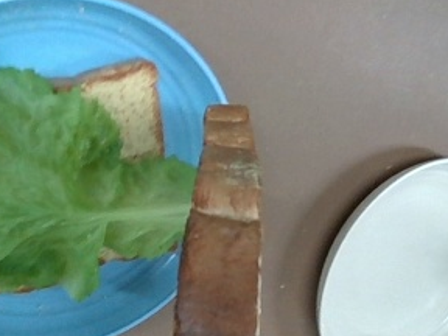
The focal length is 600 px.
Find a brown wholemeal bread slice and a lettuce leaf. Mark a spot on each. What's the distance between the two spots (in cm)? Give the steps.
Brown wholemeal bread slice: at (123, 86), depth ≈ 31.4 cm
Lettuce leaf: at (13, 182), depth ≈ 28.1 cm
Gap in the image plane ≈ 6.6 cm
Depth gap = 31.4 - 28.1 = 3.3 cm
Straight-line distance = √(gap in the image plane² + depth gap²) = √(6.6² + 3.3²) = 7.4 cm
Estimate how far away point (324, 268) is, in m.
0.44
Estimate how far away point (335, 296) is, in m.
0.46
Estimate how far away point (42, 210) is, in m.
0.29
